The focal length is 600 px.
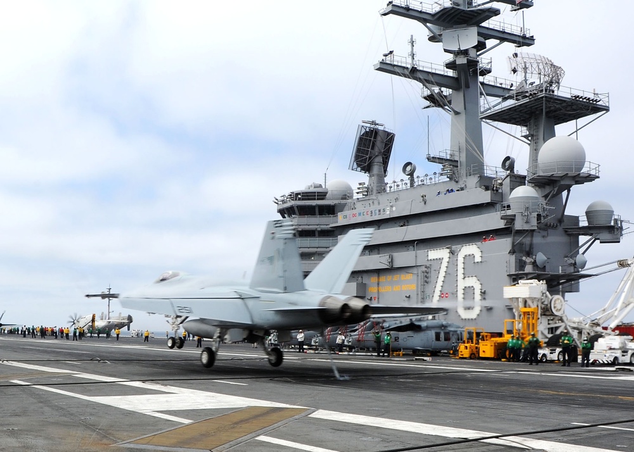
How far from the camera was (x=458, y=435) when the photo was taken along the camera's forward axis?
337 inches

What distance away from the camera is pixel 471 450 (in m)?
7.58

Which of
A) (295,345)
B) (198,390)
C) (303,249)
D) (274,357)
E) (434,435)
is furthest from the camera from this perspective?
(303,249)

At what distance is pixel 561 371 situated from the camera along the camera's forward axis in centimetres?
2356

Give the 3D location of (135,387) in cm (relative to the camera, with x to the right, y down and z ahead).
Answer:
(-442, 395, 1449)

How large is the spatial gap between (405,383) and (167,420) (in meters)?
9.20

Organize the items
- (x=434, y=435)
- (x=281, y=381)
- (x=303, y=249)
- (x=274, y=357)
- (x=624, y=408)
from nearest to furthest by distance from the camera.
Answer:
(x=434, y=435), (x=624, y=408), (x=281, y=381), (x=274, y=357), (x=303, y=249)

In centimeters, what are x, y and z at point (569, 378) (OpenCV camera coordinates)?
(850, 515, 2002)

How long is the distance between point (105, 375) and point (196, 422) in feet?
30.9

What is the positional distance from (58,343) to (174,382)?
3745 cm

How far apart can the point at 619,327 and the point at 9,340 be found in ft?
171

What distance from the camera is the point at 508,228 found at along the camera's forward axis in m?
38.8

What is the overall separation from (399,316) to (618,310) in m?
20.5

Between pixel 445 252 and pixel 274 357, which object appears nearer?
pixel 274 357

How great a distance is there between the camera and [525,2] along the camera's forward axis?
42.6 metres

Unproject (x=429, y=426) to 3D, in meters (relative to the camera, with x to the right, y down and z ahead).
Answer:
(1.78, 3.17, 9.41)

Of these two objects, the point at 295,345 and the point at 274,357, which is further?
the point at 295,345

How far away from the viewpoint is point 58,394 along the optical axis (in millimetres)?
13016

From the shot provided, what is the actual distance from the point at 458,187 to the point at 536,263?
8738 mm

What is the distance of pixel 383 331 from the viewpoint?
38.6 metres

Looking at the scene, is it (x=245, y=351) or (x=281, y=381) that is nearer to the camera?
(x=281, y=381)

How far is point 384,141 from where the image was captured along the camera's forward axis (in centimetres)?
5500

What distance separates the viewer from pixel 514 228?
122ft
